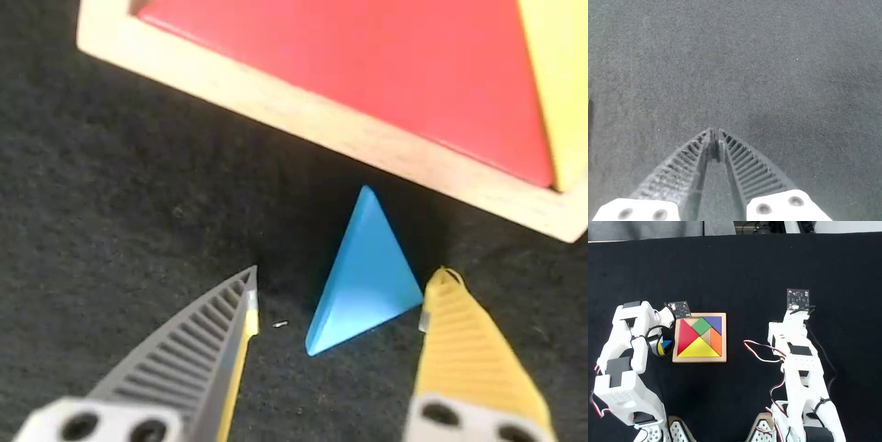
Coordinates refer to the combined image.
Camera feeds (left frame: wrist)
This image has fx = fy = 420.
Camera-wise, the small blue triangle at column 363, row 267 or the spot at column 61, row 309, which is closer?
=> The small blue triangle at column 363, row 267 is closest.
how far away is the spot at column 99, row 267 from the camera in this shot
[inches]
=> Around 4.9 inches.
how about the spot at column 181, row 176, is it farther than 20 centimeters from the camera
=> No
